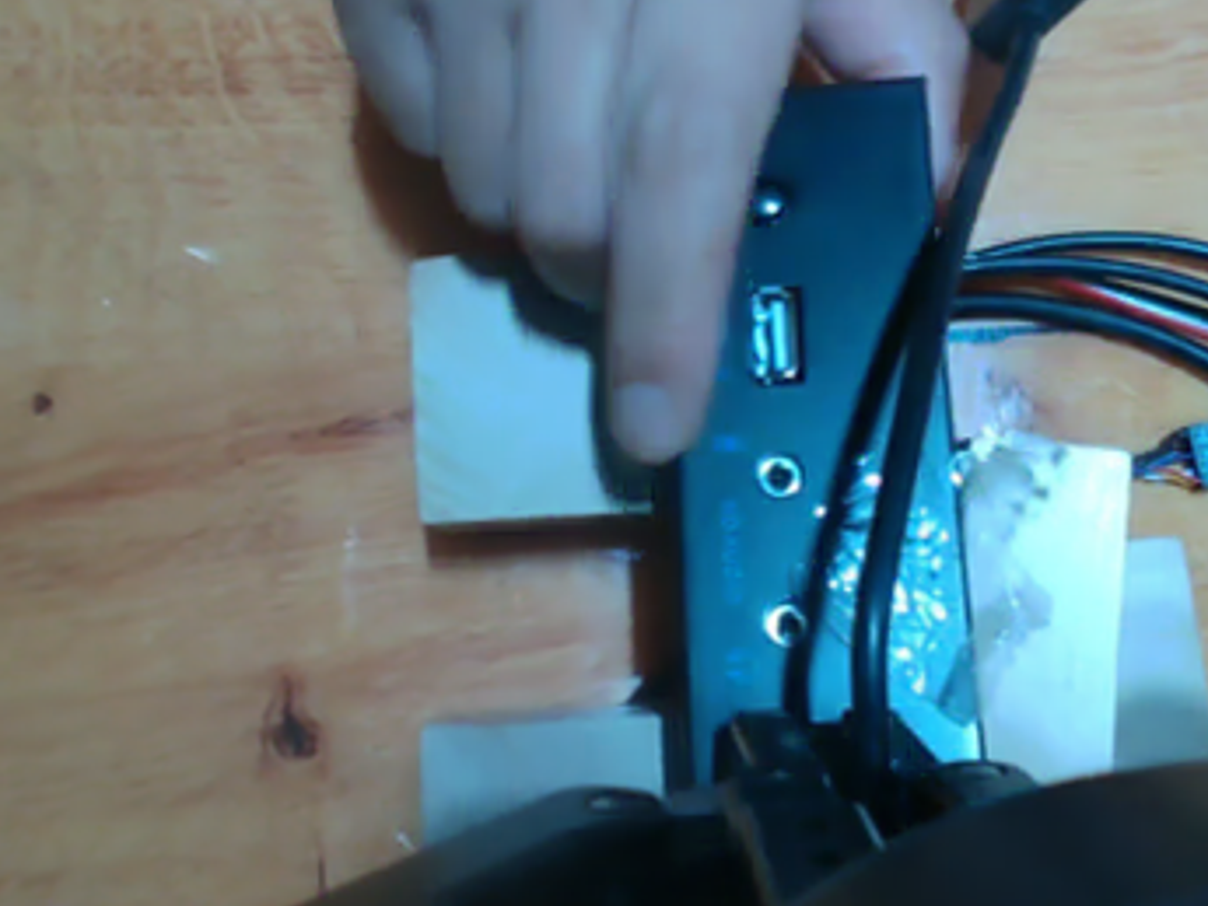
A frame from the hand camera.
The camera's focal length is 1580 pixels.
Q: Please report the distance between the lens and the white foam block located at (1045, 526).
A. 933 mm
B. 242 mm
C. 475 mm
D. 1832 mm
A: B.
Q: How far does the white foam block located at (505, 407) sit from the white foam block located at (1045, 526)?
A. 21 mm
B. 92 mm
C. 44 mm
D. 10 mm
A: B.
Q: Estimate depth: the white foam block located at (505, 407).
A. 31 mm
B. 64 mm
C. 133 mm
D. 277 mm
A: D.
